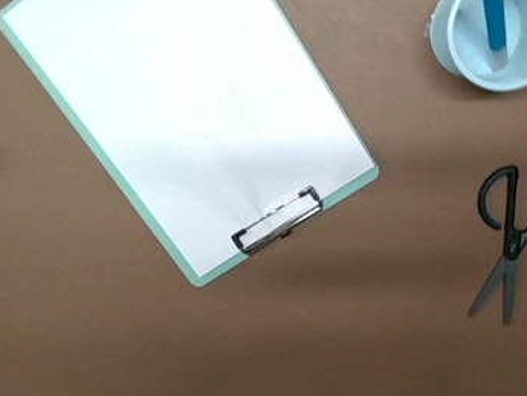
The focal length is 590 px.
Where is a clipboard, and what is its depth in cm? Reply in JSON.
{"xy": [158, 38], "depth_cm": 53.2}
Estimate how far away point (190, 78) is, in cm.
54.2
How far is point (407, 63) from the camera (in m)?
0.537
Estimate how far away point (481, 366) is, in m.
0.628
